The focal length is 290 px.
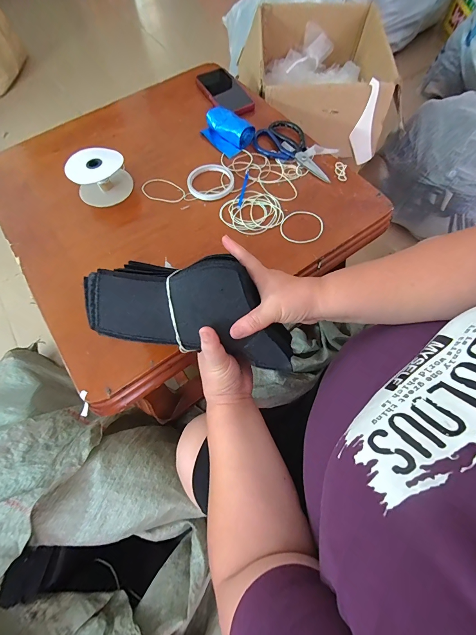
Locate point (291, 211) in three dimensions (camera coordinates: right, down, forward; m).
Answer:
(0.099, -0.195, 0.539)

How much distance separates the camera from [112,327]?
322 millimetres

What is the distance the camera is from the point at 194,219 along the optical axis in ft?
1.76

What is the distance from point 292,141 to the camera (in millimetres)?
610

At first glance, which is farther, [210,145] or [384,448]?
[210,145]

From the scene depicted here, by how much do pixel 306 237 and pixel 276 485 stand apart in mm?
382

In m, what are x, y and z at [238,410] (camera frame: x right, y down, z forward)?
(0.001, 0.112, 0.350)

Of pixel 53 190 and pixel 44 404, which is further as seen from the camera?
pixel 44 404

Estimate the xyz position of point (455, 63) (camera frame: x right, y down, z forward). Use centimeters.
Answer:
(88.5, -103.5, 118.9)

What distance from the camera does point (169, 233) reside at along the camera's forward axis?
1.720ft

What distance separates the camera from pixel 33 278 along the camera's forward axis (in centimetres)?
48.6

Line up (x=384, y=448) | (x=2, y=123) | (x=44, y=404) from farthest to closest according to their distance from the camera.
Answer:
(x=2, y=123) → (x=44, y=404) → (x=384, y=448)

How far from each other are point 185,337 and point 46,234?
1.272 ft

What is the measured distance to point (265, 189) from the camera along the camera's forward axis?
56.1 cm

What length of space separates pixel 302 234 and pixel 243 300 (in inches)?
9.74

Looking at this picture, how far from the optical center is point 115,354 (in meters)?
0.43

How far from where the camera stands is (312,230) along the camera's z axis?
51.3cm

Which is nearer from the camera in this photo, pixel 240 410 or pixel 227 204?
pixel 240 410

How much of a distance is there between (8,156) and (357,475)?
84.8cm

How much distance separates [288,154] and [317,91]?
247mm

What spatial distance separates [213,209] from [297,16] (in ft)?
2.65

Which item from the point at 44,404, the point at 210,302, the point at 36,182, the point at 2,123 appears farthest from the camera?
the point at 2,123

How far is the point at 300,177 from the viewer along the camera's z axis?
22.49 inches
